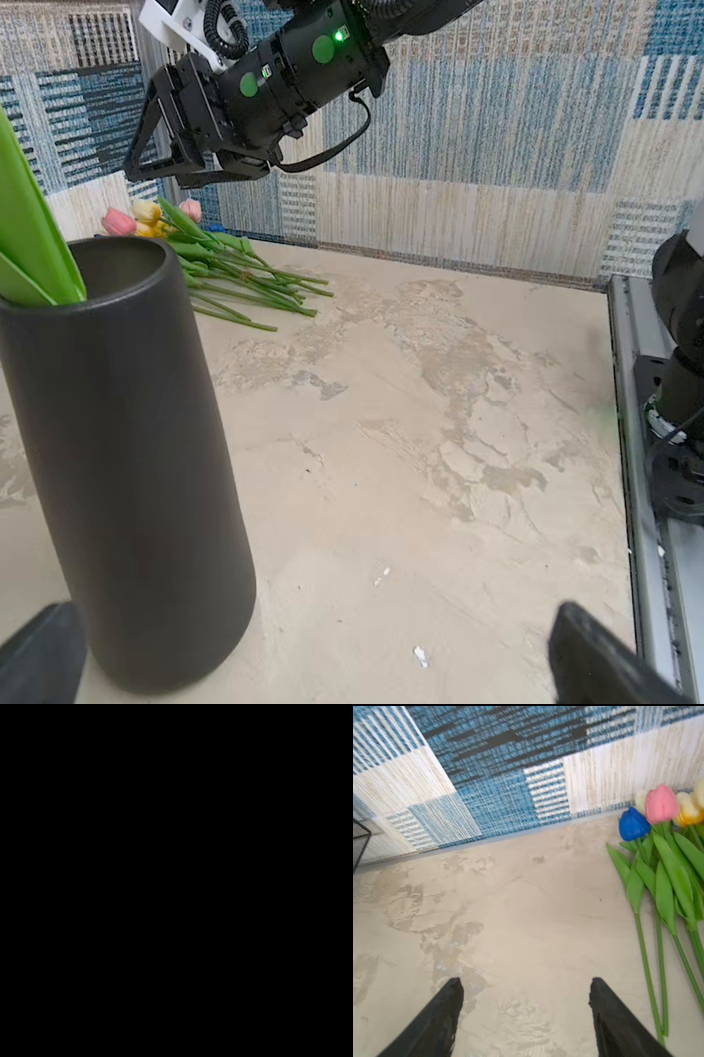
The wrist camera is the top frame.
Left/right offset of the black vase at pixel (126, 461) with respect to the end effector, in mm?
left: 71
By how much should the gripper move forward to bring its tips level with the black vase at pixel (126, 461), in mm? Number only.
94
